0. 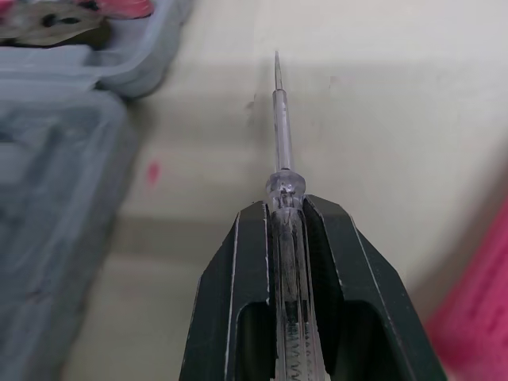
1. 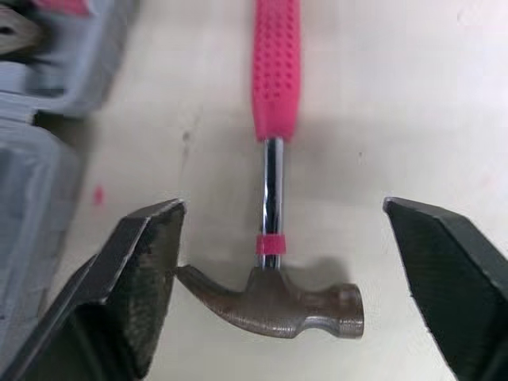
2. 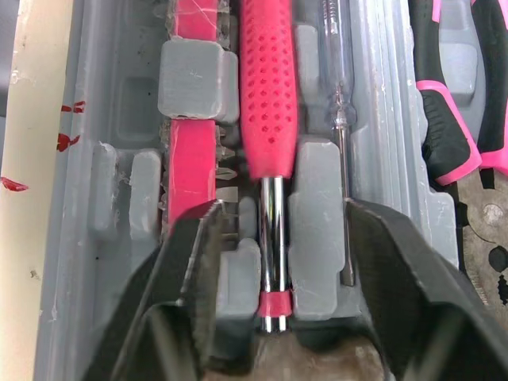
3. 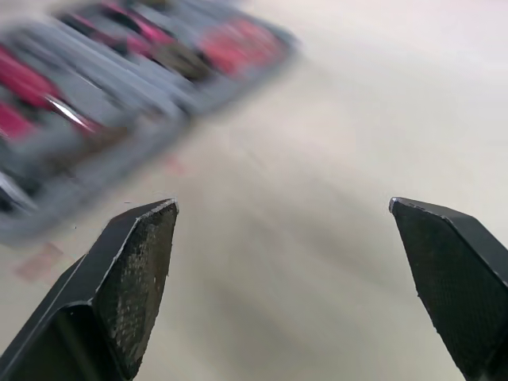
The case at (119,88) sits 21.0 cm from the camera.
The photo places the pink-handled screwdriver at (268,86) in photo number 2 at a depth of 11.3 cm.
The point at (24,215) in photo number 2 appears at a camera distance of 12.1 cm.
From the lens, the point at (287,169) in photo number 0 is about 10.6 cm away.
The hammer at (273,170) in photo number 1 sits 13.3 cm from the camera.
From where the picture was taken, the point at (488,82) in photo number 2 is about 13.3 cm away.
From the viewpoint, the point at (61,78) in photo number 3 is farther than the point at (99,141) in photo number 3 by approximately 3.7 cm.
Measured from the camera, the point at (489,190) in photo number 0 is 11.6 cm away.
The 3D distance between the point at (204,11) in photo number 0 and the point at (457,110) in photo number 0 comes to 14.0 cm.
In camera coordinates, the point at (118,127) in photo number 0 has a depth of 11.4 cm.
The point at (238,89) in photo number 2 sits 12.0 cm from the camera.
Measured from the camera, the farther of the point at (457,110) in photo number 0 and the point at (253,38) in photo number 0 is the point at (253,38) in photo number 0.
